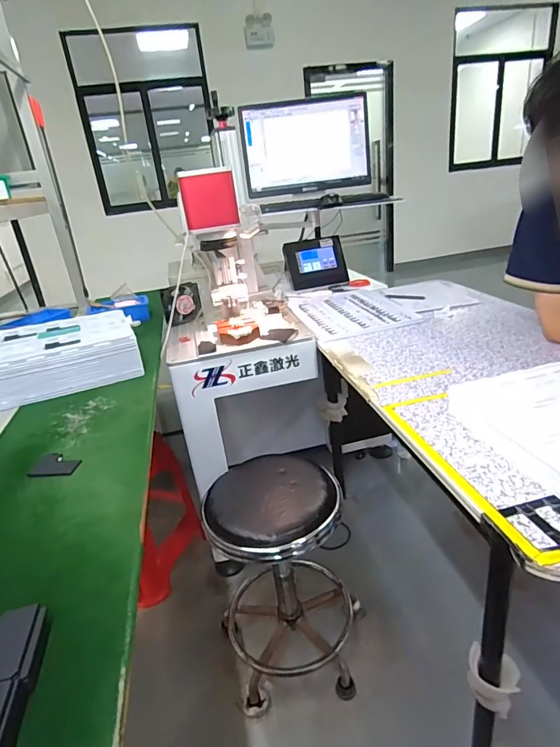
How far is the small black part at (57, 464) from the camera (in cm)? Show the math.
Edges: (33, 466), (81, 463)
True size ≈ 8.0 cm
Size in pixels = √((81 − 33)² + (466 − 463)²) = 48 px
Focal length ≈ 440 px
Distance from the camera = focal length × true size ÷ size in pixels = 440 × 8.0 ÷ 48 = 73.3 cm
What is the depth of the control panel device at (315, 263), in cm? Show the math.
Edges: (284, 268), (344, 260)
True size ≈ 24.3 cm
Size in pixels = √((344 − 284)² + (268 − 260)²) = 61 px
Distance from the camera = focal length × true size ÷ size in pixels = 440 × 24.3 ÷ 61 = 175.3 cm
